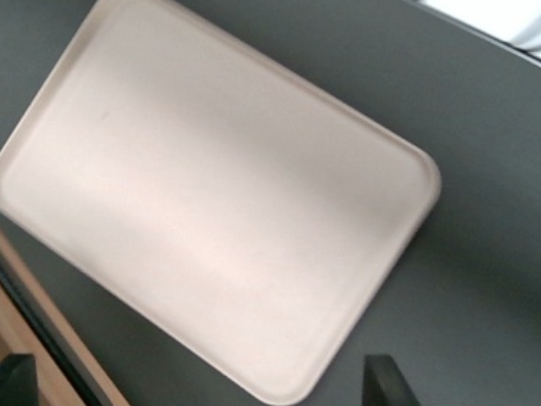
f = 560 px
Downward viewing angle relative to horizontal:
85 deg
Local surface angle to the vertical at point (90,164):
90 deg
